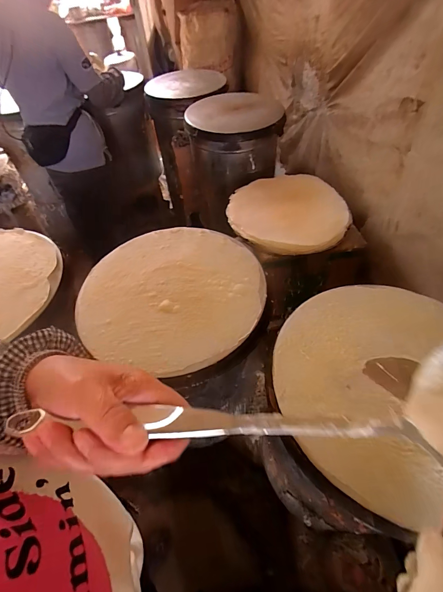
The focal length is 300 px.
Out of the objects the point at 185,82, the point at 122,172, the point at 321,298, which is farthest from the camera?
the point at 122,172

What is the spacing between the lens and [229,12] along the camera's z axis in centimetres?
163.7

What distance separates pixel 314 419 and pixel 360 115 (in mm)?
1020

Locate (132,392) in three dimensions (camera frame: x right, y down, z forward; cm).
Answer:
(-6.0, 6.5, 20.5)

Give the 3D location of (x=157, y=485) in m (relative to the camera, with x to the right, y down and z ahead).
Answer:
(-0.253, 0.752, 1.212)

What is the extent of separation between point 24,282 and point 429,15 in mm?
1109

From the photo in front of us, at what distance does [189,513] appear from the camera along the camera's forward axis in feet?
3.754

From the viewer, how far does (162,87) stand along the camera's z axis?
1468mm

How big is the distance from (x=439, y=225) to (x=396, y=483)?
0.693 meters

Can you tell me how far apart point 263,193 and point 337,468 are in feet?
3.051

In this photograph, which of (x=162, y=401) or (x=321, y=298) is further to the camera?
(x=321, y=298)

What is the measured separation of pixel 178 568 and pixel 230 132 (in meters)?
1.533

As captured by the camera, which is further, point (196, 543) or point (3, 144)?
point (3, 144)

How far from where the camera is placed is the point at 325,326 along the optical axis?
54.9 centimetres

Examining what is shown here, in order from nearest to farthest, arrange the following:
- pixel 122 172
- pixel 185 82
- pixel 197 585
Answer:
pixel 197 585, pixel 185 82, pixel 122 172

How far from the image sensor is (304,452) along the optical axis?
0.425 m

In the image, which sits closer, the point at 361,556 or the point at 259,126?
the point at 361,556

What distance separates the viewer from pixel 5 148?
1653 millimetres

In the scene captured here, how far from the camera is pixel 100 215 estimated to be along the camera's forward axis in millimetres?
2030

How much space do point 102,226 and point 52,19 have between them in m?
1.096

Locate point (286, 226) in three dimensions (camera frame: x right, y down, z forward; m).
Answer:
(0.216, -0.232, 1.021)

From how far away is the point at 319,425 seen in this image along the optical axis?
196 mm

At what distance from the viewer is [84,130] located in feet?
4.502
